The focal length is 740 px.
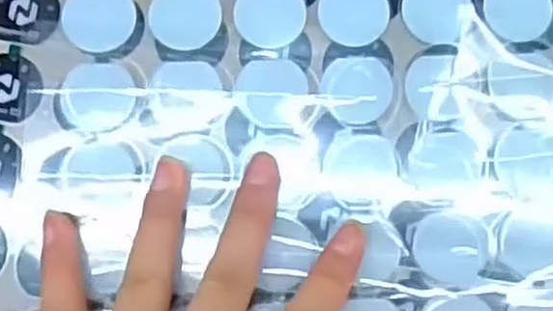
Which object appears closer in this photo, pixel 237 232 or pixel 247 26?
pixel 237 232

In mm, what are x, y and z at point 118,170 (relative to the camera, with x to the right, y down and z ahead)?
(-52, 5, 254)

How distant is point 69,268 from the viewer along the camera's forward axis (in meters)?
0.24

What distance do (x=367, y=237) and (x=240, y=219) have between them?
4.2cm

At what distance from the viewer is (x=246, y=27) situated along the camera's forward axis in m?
0.26

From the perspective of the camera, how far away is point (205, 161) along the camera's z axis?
25.4 cm

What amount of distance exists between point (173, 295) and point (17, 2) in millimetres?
115

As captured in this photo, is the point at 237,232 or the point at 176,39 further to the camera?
the point at 176,39

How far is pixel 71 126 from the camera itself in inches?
10.18

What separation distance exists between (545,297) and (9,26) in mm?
204

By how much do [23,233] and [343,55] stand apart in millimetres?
121

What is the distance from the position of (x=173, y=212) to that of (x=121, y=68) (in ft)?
0.18

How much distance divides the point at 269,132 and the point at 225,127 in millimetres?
15

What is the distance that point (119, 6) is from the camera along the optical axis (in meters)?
0.26

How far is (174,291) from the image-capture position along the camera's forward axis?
0.24m

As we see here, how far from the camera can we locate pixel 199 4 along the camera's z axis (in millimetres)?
262

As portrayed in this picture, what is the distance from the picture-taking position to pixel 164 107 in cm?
25.6

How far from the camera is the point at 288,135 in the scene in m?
0.25

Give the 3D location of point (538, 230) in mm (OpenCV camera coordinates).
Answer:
(88, 25, 241)

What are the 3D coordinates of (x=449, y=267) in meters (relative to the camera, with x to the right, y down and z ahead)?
(0.058, 0.037, 0.244)
